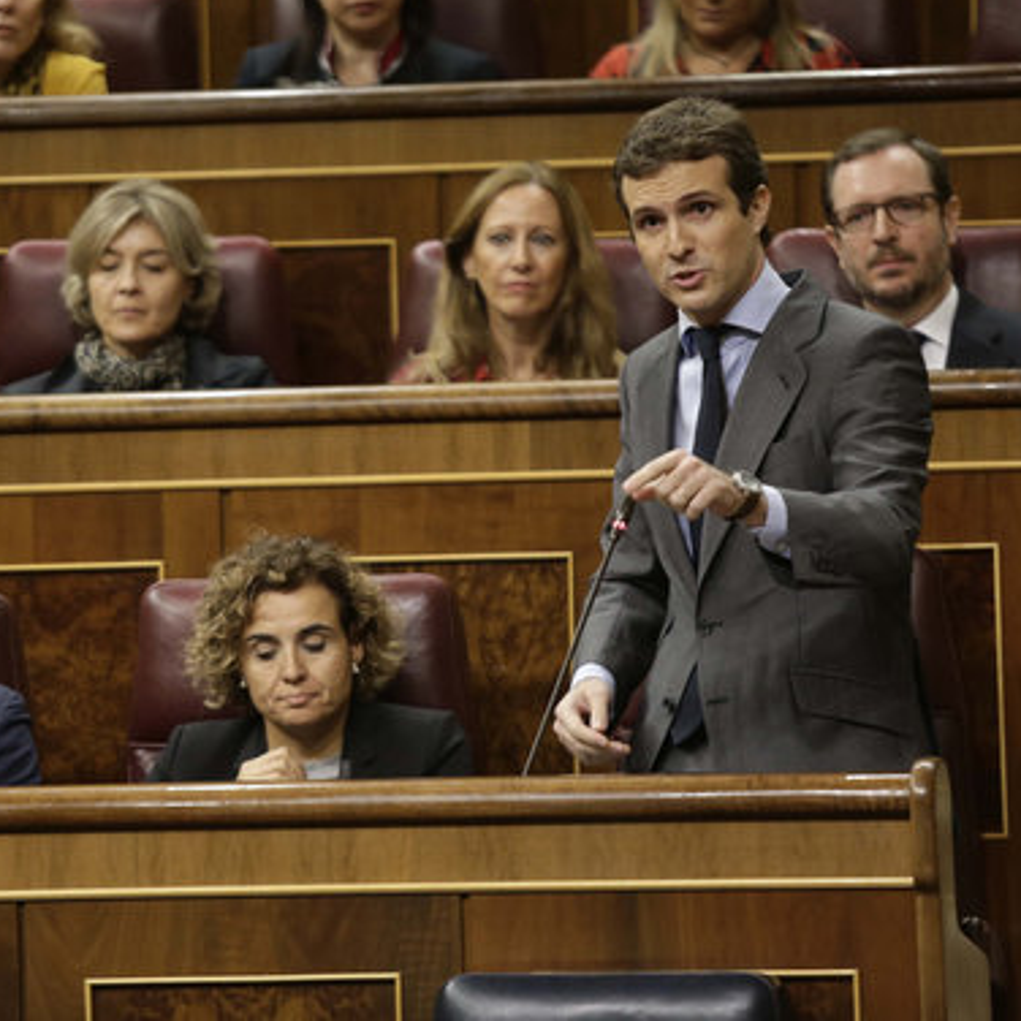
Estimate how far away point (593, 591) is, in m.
13.645
